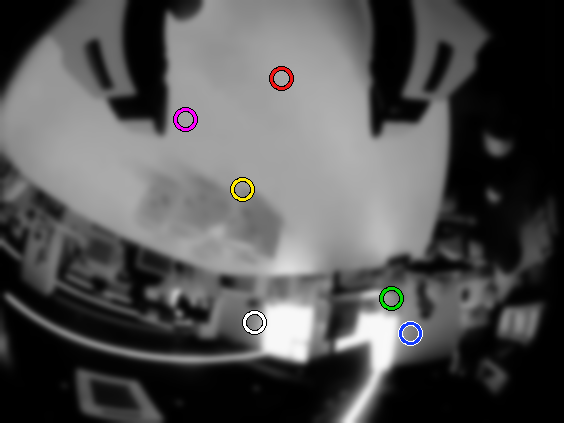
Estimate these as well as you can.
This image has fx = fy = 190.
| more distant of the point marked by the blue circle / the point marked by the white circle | the point marked by the white circle |
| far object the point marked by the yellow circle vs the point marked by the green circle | the point marked by the green circle |
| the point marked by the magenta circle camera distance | 17.6 centimetres |
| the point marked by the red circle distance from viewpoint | 13.0 centimetres |
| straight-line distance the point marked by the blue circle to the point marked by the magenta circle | 474.7 centimetres |
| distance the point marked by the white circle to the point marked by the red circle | 593.8 centimetres |
